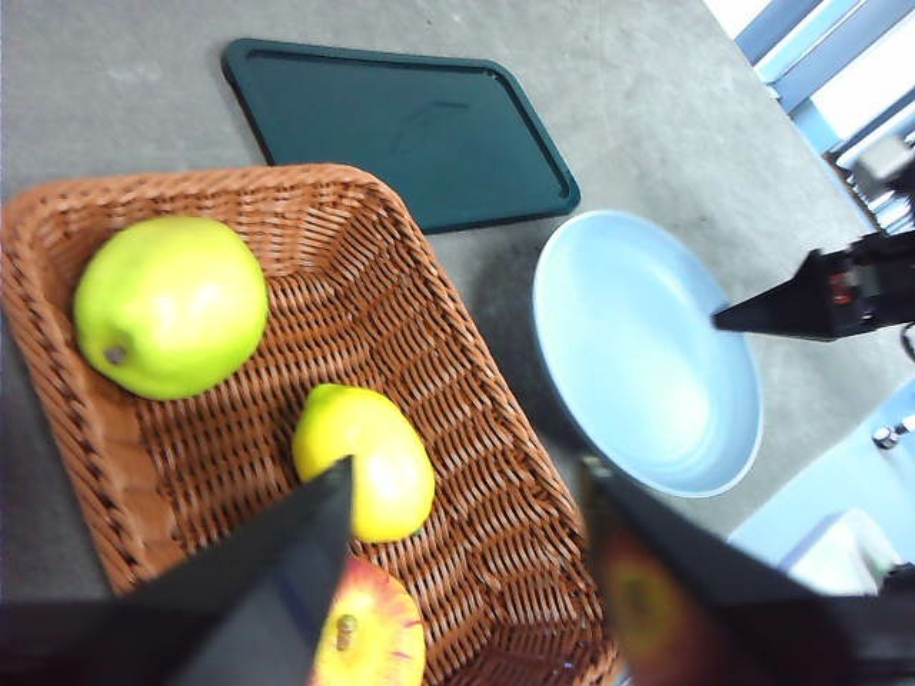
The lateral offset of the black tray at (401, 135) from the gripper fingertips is 5.2 cm to the left.
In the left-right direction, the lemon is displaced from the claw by 4.5 cm to the left.
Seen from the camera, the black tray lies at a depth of 48.9 cm.
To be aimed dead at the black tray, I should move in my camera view up.
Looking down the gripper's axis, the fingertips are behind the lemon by 14.4 cm.
